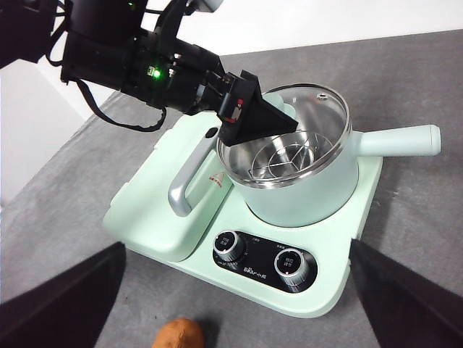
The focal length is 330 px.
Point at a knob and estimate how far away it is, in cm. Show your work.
Position in the image: (228, 244)
Endpoints: (217, 234), (239, 256)
Size in pixels = sqrt((239 - 217)^2 + (256 - 234)^2) = 31 px
Physical size: about 3.7 cm
Distance from the camera = focal length * physical size / size in pixels = 330 * 3.7 / 31 = 39.4 cm
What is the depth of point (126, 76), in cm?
28.6
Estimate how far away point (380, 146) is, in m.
0.346
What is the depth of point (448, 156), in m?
0.434
